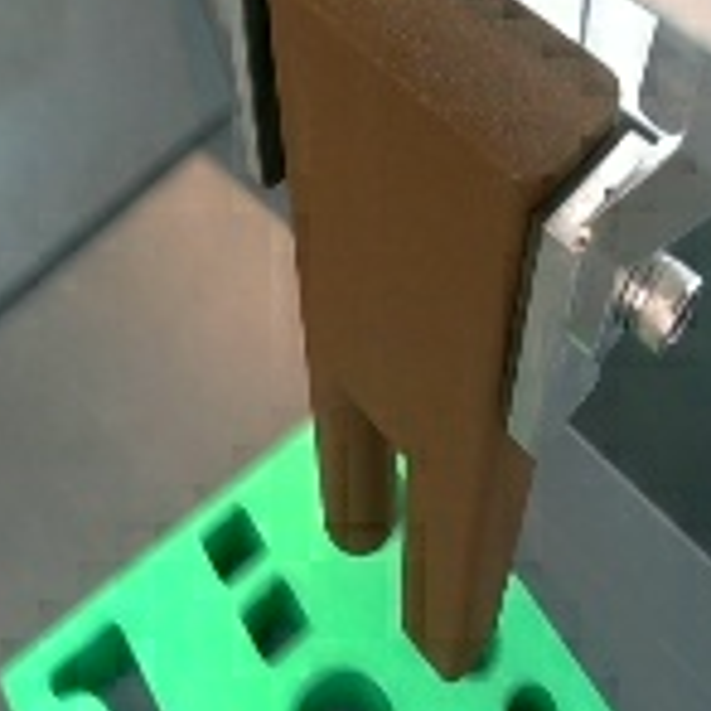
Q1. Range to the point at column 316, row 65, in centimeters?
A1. 12.9

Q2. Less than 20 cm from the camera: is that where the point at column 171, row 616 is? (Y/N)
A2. N

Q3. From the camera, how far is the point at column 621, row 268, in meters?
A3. 0.106

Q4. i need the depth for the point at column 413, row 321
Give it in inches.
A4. 5.6

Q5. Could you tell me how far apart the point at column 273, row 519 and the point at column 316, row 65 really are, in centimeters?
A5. 29.4

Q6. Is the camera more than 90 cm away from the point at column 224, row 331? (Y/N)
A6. N

